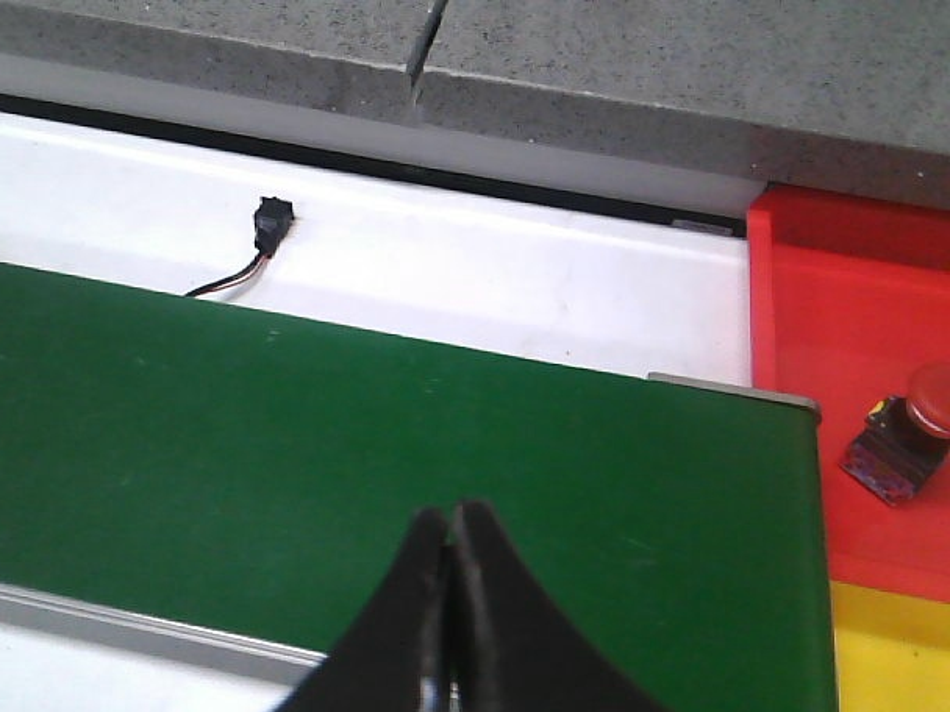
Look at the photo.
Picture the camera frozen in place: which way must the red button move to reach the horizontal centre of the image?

left

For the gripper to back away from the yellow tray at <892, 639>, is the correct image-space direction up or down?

up

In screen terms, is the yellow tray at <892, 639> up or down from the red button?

down

